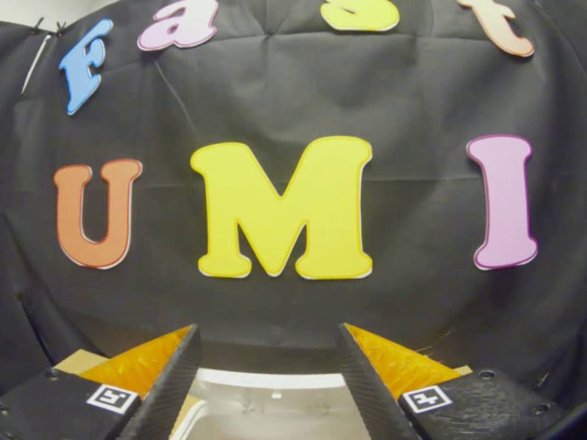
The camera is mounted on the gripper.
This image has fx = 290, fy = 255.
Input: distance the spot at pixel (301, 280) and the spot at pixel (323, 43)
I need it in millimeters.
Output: 573 millimetres
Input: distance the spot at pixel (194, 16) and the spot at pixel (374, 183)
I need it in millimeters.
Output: 665 millimetres
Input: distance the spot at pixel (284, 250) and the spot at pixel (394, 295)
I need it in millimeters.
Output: 242 millimetres
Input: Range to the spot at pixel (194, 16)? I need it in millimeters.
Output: 505 millimetres
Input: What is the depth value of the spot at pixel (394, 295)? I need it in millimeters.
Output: 507 millimetres
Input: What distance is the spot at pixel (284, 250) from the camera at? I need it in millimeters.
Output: 526 millimetres
